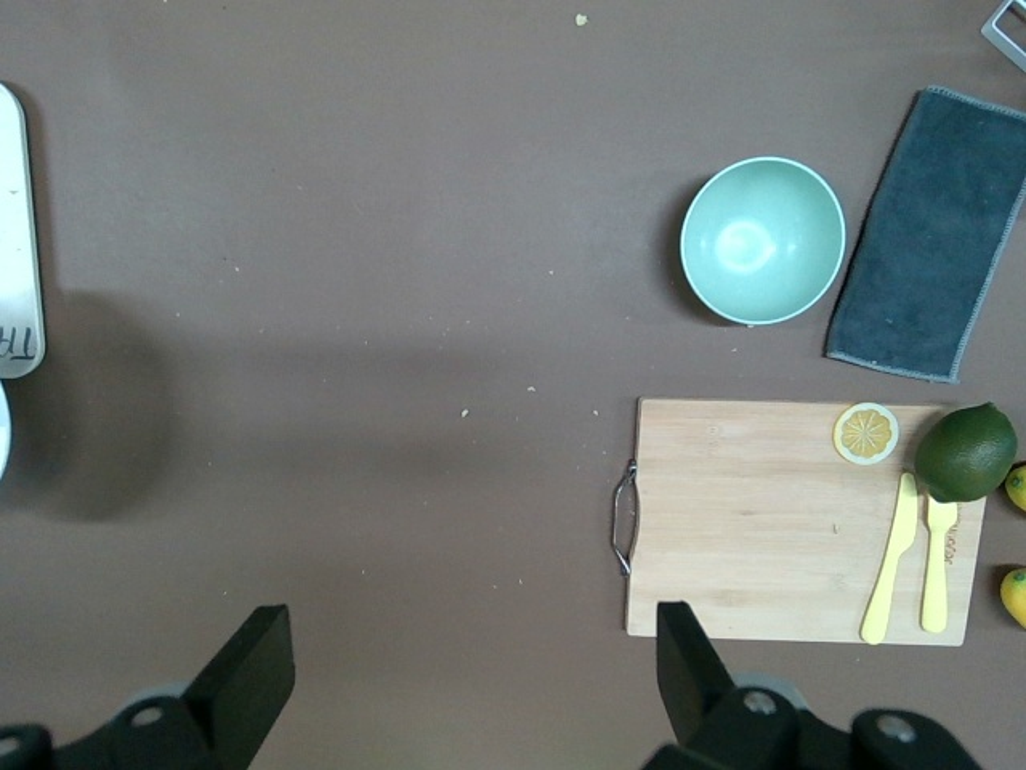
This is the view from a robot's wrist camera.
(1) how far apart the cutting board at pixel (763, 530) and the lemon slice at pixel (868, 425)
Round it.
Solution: 13 cm
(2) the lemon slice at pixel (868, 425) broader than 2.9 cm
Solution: Yes
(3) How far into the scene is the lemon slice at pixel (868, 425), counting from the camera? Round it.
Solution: 56 cm
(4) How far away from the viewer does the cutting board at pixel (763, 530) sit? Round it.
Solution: 59 cm
